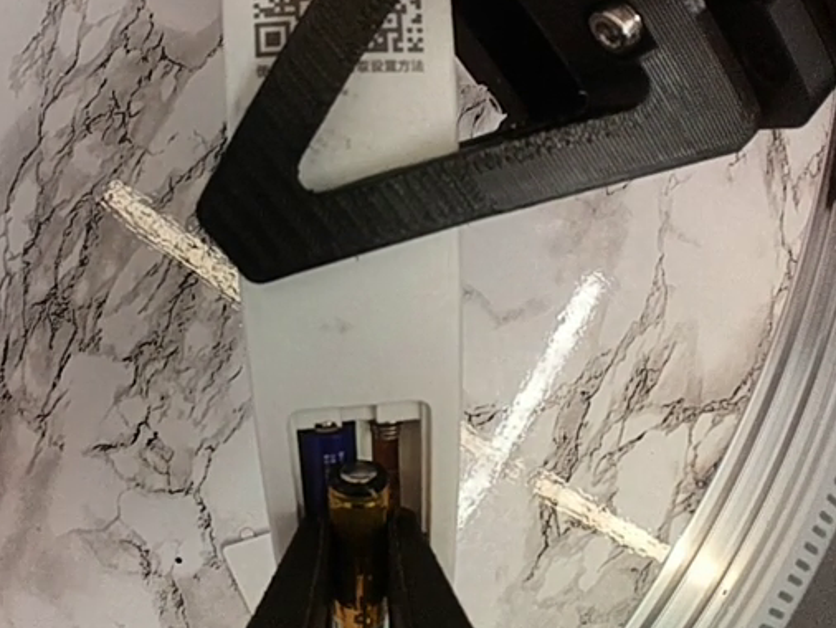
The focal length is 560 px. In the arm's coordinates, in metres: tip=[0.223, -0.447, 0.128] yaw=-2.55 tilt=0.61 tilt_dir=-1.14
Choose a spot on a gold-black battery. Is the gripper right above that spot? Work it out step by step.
Gold-black battery: at (361, 501)
Going straight down, the gripper lands at: (359, 537)
Error right in the image ~ -0.002 m
Error up in the image ~ 0.010 m
Image right, in the arm's axes = (cos(yaw), sin(yaw)) = (cos(-2.55), sin(-2.55)) = (-0.830, -0.558)
Image up, in the arm's axes = (-sin(yaw), cos(yaw)) = (0.558, -0.830)
Move = error right * image right + error up * image up = -0.002 * (-0.830, -0.558) + 0.010 * (0.558, -0.830) = (0.007, -0.007) m
Goal = tip + move = (0.223, -0.447) + (0.007, -0.007) = (0.230, -0.454) m
Distance to move = sqrt(0.007**2 + (-0.007)**2) = 0.010 m
Lined up (within 0.02 m)? 0.010 < 0.02, so yes
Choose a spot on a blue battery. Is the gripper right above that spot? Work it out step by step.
Blue battery: at (327, 447)
Going straight down, the gripper lands at: (359, 537)
Error right in the image ~ -0.007 m
Error up in the image ~ 0.019 m
Image right, in the arm's axes = (cos(yaw), sin(yaw)) = (cos(-2.55), sin(-2.55)) = (-0.830, -0.558)
Image up, in the arm's axes = (-sin(yaw), cos(yaw)) = (0.558, -0.830)
Move = error right * image right + error up * image up = -0.007 * (-0.830, -0.558) + 0.019 * (0.558, -0.830) = (0.016, -0.012) m
Goal = tip + move = (0.223, -0.447) + (0.016, -0.012) = (0.239, -0.459) m
Distance to move = sqrt(0.016**2 + (-0.012)**2) = 0.02000 m
Lined up (within 0.02 m)? 0.02000 >= 0.02, so no
